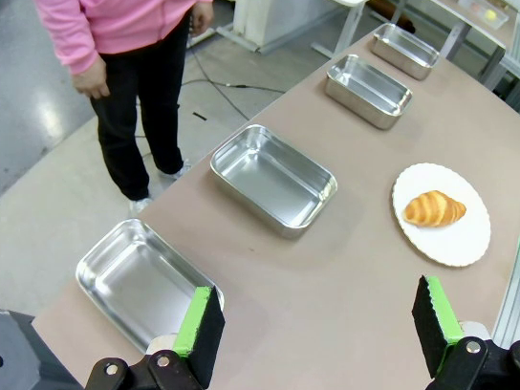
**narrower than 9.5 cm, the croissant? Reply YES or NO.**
YES

